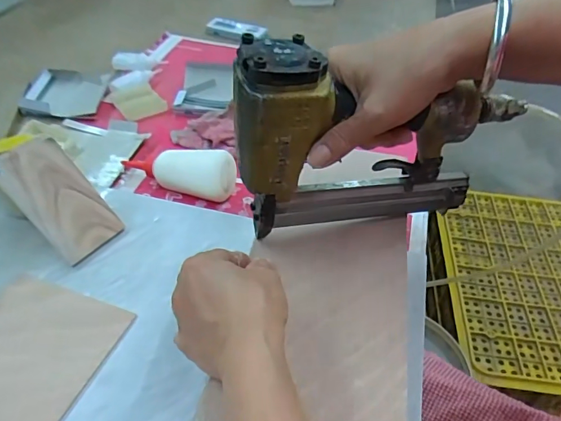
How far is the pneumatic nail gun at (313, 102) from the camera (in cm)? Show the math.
Endpoints: (234, 110), (526, 110)
True span ≈ 24.0 cm
Span in the image = 526 - 234 = 292 px
Focal length ≈ 440 px
Depth = focal length × true span / span in the image = 440 × 24.0 / 292 = 36.2 cm
